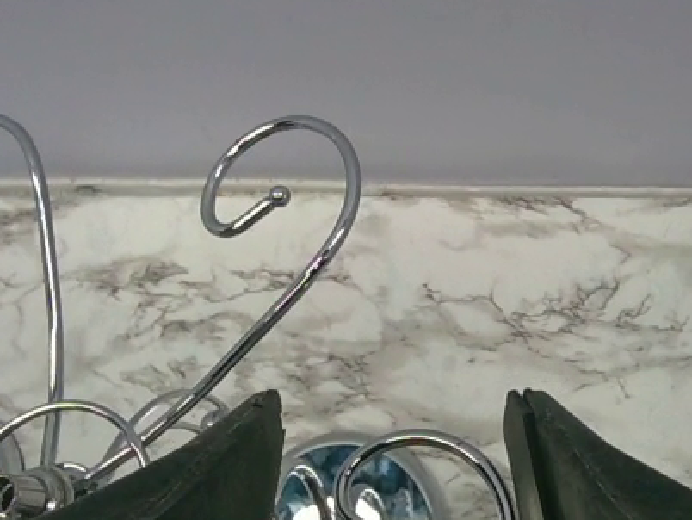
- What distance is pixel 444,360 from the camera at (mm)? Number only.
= 503
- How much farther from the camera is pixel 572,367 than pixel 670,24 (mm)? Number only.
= 91
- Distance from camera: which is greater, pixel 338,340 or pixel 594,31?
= pixel 338,340
